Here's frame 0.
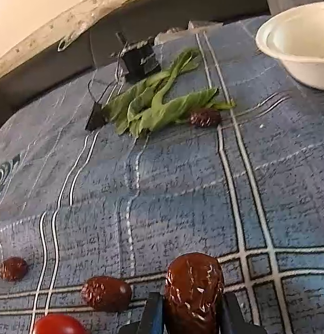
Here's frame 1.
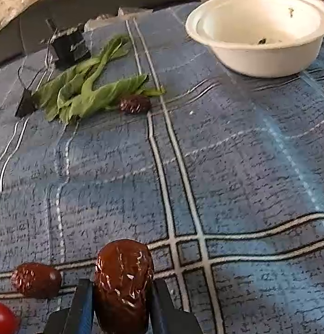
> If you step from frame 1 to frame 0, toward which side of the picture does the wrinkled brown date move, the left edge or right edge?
right edge
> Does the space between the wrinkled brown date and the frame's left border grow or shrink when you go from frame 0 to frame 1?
shrink
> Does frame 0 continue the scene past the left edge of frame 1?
yes
